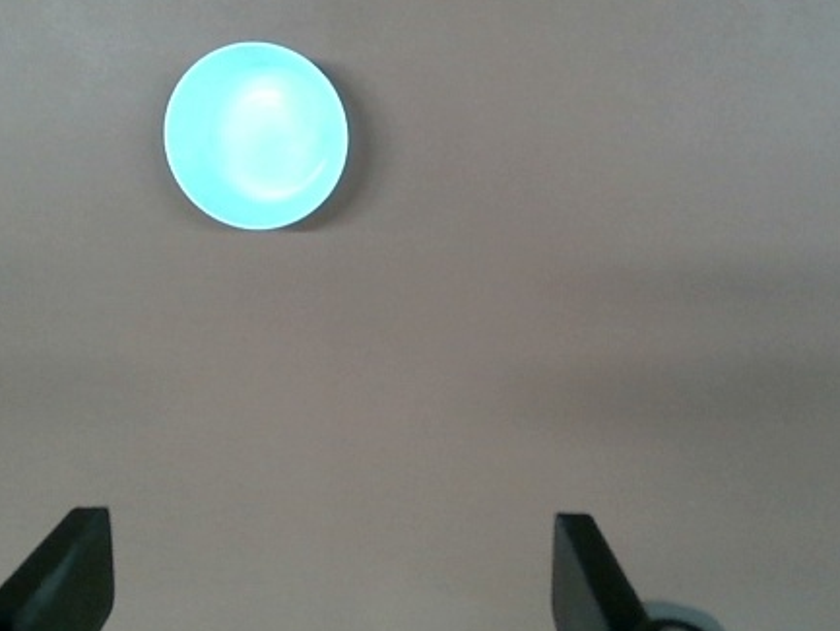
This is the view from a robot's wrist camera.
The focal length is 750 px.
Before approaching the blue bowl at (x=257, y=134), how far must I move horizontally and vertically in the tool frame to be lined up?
left 0.077 metres and up 0.101 metres

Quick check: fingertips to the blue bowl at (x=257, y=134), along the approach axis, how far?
0.373 metres

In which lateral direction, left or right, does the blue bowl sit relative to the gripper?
left

